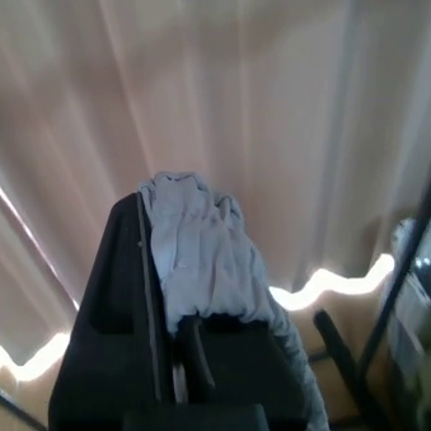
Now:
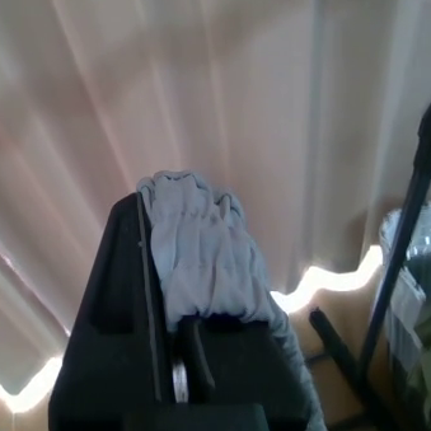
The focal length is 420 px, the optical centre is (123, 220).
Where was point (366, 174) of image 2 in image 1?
[385, 181]
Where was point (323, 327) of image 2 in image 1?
[326, 328]
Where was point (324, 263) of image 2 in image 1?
[334, 266]
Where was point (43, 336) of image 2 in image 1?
[54, 309]
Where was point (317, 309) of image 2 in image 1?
[322, 310]
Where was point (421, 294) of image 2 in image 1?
[427, 300]
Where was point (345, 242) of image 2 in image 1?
[356, 247]
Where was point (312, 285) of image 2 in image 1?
[319, 286]
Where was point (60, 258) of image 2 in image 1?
[77, 236]
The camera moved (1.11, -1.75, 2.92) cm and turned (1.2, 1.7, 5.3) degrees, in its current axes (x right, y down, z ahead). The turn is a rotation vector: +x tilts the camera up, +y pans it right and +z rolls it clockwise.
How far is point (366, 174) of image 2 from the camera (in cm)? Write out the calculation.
In image 1: (385, 181)
Lens distortion: small
Corrected for the turn = (385, 181) rotated by (-1.2, -1.7, -5.3) degrees = (363, 167)
Parallax in y = 167 − 174 = -7 px, too small to triangulate
Depth ≈ 92.0 cm
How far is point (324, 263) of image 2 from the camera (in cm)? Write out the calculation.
In image 1: (334, 266)
Lens distortion: small
Corrected for the turn = (334, 266) rotated by (-1.2, -1.7, -5.3) degrees = (323, 255)
Parallax in y = 255 − 263 = -8 px, too small to triangulate
Depth ≈ 114.1 cm
